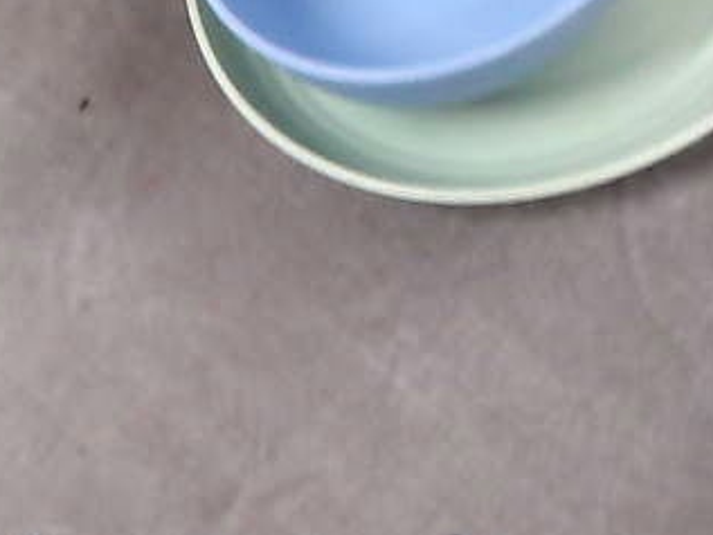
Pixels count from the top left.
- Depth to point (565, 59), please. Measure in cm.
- 30.7 centimeters
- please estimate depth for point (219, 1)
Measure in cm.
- 29.2 centimeters
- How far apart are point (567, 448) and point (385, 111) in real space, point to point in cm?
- 11.8 centimeters
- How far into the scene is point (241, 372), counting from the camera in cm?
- 31.0 centimeters
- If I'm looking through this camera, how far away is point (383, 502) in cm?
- 28.7 centimeters
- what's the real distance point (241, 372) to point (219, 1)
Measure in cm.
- 11.0 centimeters
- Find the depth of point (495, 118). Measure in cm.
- 31.0 centimeters
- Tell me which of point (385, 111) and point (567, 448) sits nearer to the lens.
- point (567, 448)
